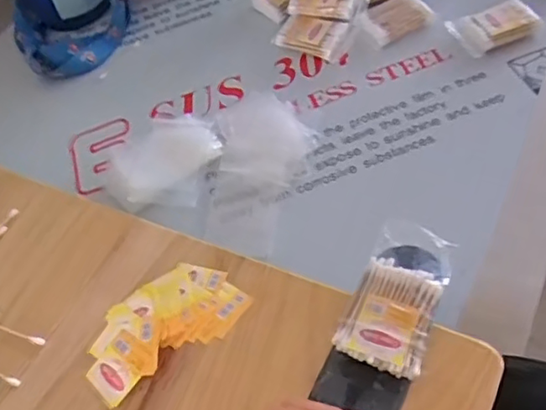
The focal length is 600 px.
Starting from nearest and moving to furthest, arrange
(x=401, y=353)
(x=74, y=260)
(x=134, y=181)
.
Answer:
(x=401, y=353) → (x=74, y=260) → (x=134, y=181)

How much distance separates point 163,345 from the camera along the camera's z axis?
448 millimetres

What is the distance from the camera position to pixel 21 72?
73.6 cm

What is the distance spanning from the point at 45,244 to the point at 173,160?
6.01 inches

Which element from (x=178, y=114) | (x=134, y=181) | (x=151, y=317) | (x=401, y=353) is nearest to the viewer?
(x=401, y=353)

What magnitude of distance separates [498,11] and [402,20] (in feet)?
0.347

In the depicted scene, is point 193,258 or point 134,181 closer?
point 193,258

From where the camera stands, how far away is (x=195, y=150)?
621 millimetres

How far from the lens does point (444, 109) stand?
24.14 inches

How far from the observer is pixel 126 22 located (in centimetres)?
77.0

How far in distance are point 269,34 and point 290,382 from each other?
0.452 metres

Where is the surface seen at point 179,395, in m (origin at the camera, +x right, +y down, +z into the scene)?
(-0.066, 0.135, 0.427)

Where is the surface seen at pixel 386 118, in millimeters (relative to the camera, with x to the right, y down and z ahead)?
(119, -91, 623)

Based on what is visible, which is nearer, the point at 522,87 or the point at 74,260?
the point at 74,260

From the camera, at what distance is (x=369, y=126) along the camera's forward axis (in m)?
0.619

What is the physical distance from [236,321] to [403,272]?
131 millimetres

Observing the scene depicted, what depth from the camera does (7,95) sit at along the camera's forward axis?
2.442 feet

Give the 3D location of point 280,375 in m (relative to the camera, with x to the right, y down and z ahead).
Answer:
(0.005, 0.121, 0.423)

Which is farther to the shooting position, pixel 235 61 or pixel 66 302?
pixel 235 61

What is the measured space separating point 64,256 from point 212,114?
0.760 feet

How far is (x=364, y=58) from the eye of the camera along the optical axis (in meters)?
0.674

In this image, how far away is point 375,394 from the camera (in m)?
0.402

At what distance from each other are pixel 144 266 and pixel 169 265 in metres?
0.022
